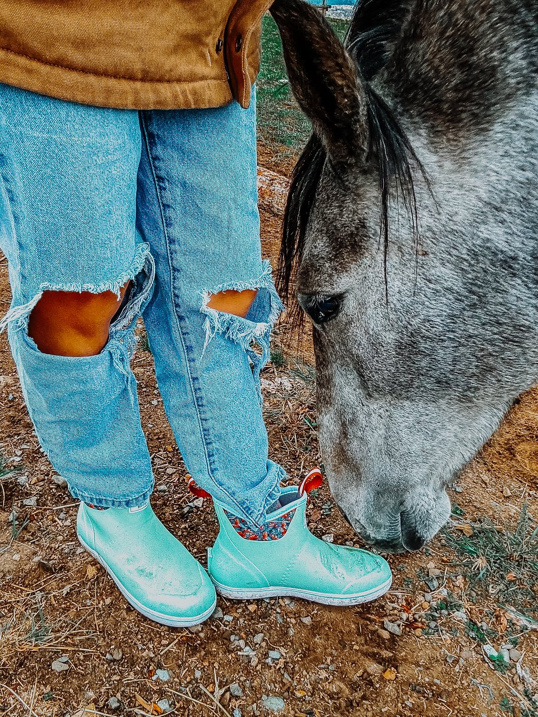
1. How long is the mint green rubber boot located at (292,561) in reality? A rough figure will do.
11 in
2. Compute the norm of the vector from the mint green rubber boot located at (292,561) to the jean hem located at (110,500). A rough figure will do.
11 in
